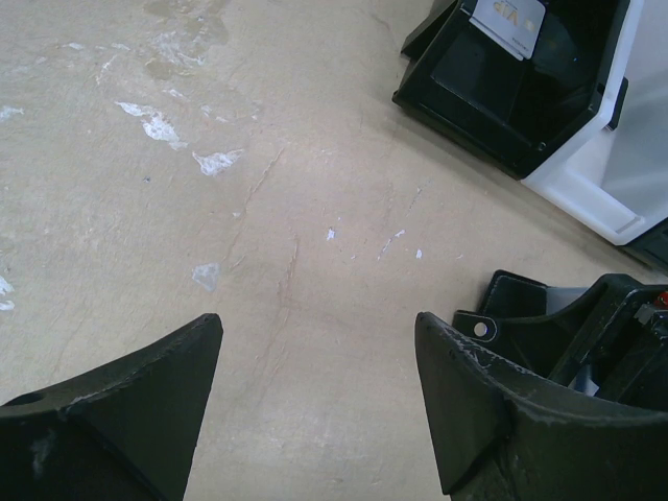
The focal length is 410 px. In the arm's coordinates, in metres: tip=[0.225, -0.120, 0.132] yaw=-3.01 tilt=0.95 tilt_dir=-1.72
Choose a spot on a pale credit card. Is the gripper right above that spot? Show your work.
Pale credit card: at (511, 21)
Going straight down, the gripper lands at: (255, 304)
Error right in the image ~ 0.204 m
Error up in the image ~ 0.230 m
Image right, in the arm's axes = (cos(yaw), sin(yaw)) = (cos(-3.01), sin(-3.01)) = (-0.991, -0.131)
Image up, in the arm's axes = (-sin(yaw), cos(yaw)) = (0.131, -0.991)
Move = error right * image right + error up * image up = 0.204 * (-0.991, -0.131) + 0.230 * (0.131, -0.991) = (-0.172, -0.255) m
Goal = tip + move = (0.225, -0.120) + (-0.172, -0.255) = (0.053, -0.375) m
Distance to move = sqrt((-0.172)**2 + (-0.255)**2) = 0.308 m
Lined up (within 0.02 m)? 0.308 >= 0.02, so no
